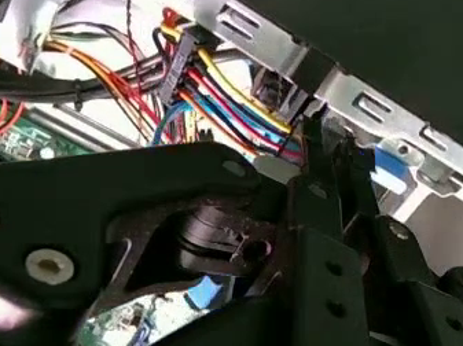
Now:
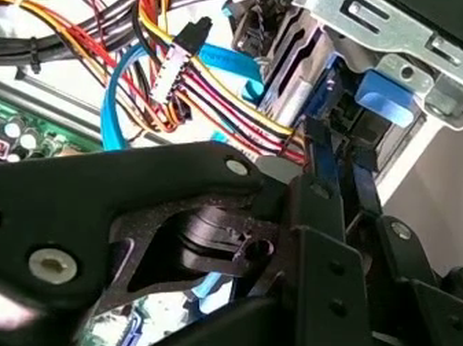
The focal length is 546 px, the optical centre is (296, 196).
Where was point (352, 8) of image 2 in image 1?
[361, 103]
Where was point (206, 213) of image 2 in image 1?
moved
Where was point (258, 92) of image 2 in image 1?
hidden
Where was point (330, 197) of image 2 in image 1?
on the gripper
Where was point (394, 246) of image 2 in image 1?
on the gripper
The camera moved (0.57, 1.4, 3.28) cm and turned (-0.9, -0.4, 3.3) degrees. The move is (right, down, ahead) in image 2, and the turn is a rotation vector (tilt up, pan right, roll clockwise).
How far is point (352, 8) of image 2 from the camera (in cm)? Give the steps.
Same point in image 1: (361, 103)
Lens distortion: small
Corrected for the turn = (361, 103) rotated by (0.9, 0.4, -3.3) degrees = (359, 90)
Disparity in y = 90 − 8 = 82 px
Pixels from centre = 90 − 196 = -106 px
Depth = (focal length × move down − pixels from centre × move ahead) ÷ disparity = (546 × 1.4 − (-106) × 3.28) ÷ 82 = (764.4 − (-347.68)) ÷ 82 = 1112.08 ÷ 82 = 13.6 cm
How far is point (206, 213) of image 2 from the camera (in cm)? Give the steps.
Same point in image 1: it moved, so can't triangulate
Depth ≈ 10.6 cm
